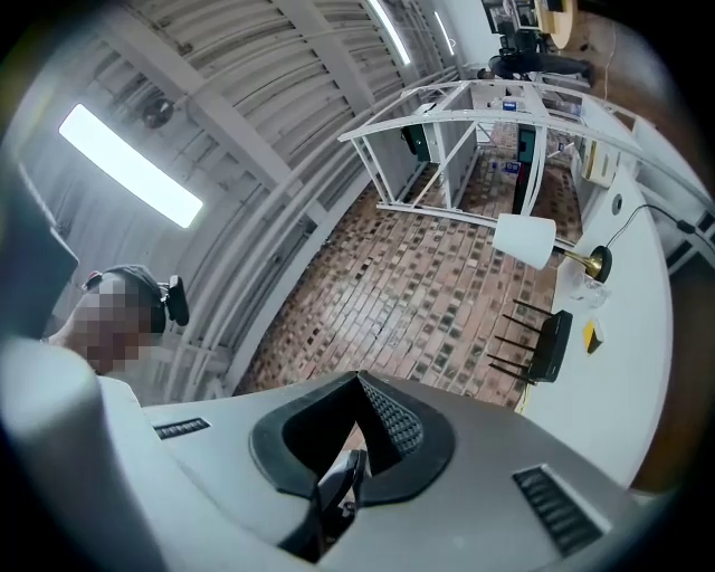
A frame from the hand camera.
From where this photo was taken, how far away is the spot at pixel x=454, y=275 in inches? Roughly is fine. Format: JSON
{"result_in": 38}
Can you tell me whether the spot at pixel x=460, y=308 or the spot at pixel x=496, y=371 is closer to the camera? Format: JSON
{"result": "spot at pixel x=496, y=371"}
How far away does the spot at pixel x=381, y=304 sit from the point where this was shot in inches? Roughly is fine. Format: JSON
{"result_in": 44}
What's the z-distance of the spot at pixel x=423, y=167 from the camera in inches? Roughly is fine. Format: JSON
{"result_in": 59}
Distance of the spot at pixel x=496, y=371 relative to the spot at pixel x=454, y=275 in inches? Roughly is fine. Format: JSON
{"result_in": 23}
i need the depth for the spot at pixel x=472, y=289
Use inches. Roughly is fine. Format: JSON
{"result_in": 34}
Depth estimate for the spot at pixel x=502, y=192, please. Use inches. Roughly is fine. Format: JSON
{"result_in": 39}
